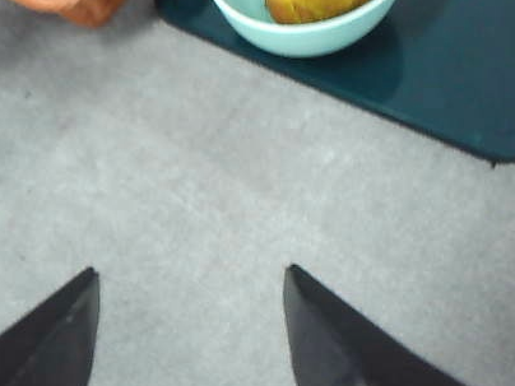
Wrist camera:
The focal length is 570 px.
Query: Suppose the image were accidentally flipped top-to-bottom. On which side of centre would the tray near column 485, row 60 then be, left or right? Answer in JSON.
Result: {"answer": "right"}
Query: Is the part of the tray near column 485, row 60 lost if only the left half of the frame is kept? Answer in JSON.
Result: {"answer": "yes"}
